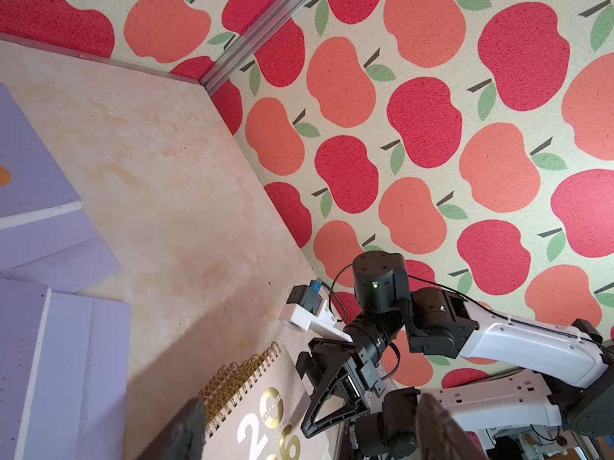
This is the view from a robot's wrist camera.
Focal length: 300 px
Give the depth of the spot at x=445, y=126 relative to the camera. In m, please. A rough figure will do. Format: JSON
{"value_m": 0.67}
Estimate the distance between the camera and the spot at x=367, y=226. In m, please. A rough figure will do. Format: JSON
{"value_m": 0.78}
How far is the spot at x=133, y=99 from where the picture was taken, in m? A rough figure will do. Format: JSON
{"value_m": 0.49}
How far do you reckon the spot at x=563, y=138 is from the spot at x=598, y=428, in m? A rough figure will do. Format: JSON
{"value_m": 0.50}
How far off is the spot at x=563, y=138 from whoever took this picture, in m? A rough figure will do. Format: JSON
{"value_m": 0.62}
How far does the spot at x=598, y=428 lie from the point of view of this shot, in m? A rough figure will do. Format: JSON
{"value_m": 0.38}
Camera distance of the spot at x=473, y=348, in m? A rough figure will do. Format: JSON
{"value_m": 0.37}
